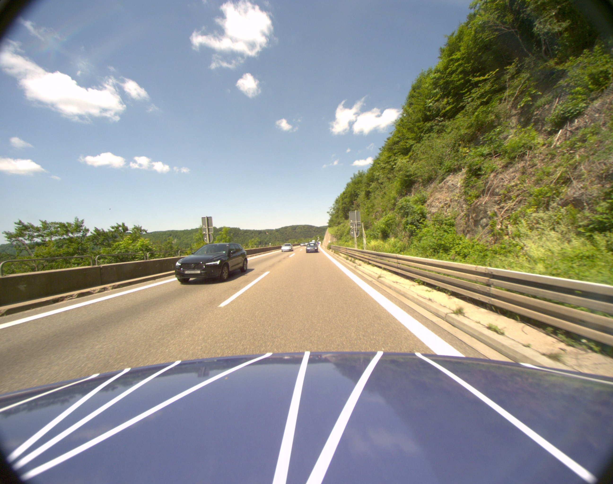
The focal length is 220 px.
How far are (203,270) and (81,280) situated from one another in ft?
12.6

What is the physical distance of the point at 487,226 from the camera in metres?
8.97

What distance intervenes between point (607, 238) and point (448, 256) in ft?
15.2

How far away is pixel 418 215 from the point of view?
12561 mm

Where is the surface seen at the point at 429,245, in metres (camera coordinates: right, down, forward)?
(5.40, 0.04, 9.57)

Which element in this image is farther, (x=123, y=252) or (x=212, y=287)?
(x=123, y=252)

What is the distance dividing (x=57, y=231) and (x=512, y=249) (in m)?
24.7

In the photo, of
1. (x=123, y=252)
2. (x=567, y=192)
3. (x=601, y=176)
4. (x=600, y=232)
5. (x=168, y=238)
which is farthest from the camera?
(x=168, y=238)

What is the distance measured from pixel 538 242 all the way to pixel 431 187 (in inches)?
385

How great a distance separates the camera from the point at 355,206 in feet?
163

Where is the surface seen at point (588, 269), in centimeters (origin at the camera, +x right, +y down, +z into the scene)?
(575, 51, 441)

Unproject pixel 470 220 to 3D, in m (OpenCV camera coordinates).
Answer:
(7.52, -1.10, 9.96)

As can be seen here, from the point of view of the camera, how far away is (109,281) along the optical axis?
27.2ft

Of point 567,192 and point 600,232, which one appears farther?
point 567,192

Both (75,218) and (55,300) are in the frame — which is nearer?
(55,300)

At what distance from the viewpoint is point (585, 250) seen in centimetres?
470

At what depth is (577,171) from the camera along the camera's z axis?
19.8 feet

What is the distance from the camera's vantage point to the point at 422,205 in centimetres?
1435

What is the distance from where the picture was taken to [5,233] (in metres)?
13.1

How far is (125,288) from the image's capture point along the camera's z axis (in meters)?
8.24

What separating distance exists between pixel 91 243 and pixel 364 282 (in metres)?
17.8

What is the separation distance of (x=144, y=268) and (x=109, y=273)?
1736 millimetres

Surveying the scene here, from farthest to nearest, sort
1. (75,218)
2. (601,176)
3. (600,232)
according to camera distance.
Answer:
(75,218) > (601,176) > (600,232)
